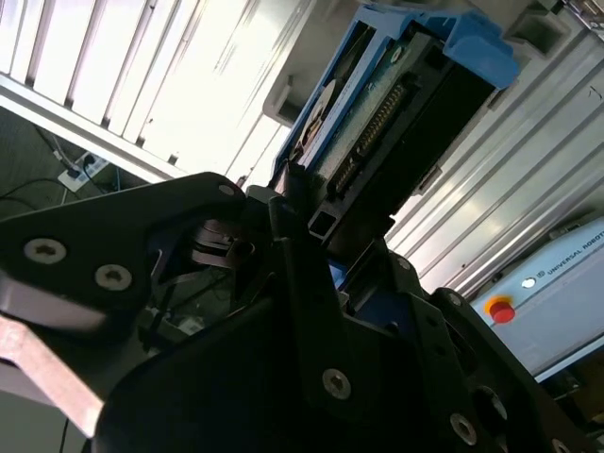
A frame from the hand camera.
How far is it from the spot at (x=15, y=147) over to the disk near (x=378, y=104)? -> About 62.7 in.
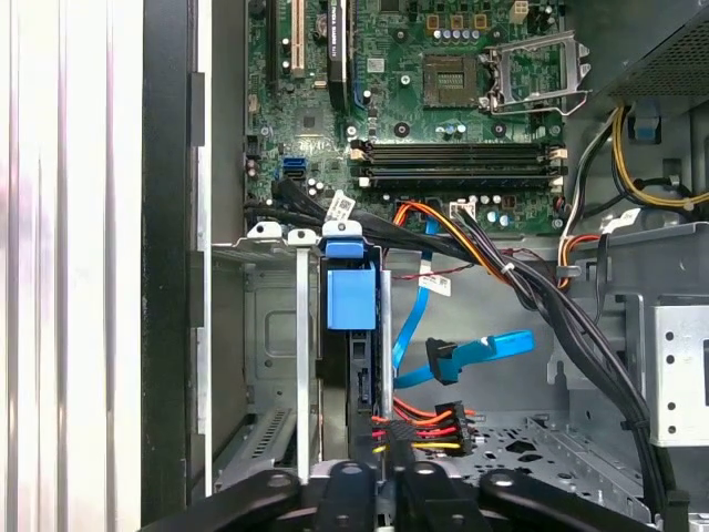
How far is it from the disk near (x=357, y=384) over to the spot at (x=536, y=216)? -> About 8.5 in.
